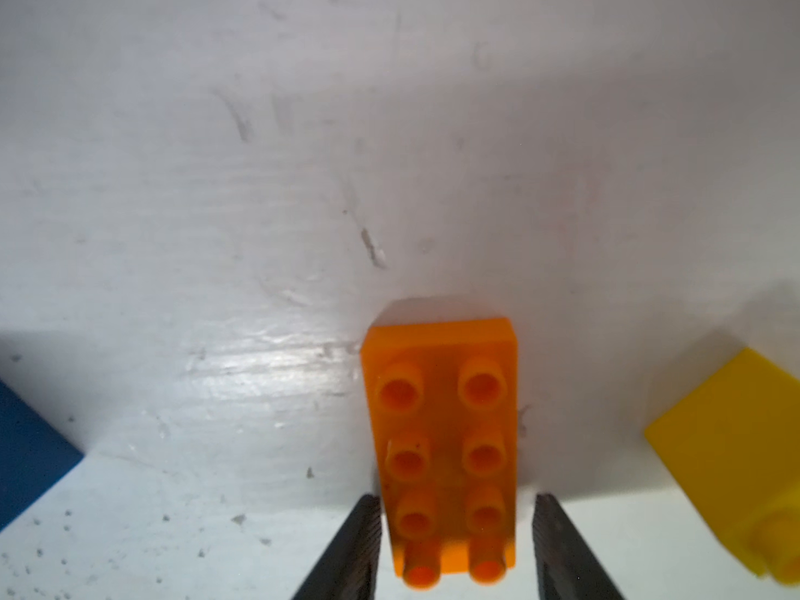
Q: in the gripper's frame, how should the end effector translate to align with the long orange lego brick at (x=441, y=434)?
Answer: Move the gripper 0.003 meters left and 0.030 meters up.
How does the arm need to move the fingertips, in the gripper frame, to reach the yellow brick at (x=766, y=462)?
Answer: Should be 0.060 meters right, 0.030 meters up and 0.011 meters back.
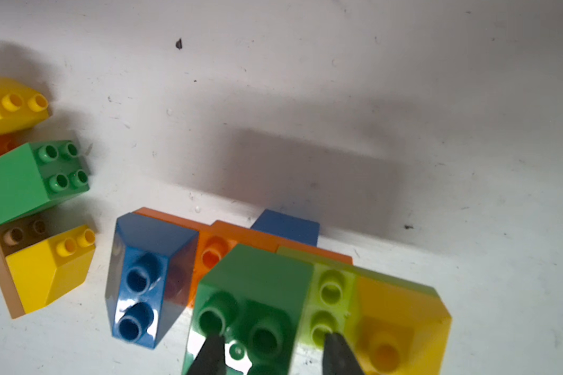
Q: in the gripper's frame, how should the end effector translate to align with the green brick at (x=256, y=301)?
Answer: Move the gripper 0.004 meters left and 0.010 meters up.
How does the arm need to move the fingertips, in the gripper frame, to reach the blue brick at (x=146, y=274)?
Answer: Should be 0.041 meters left, 0.001 meters up and 0.025 meters forward.
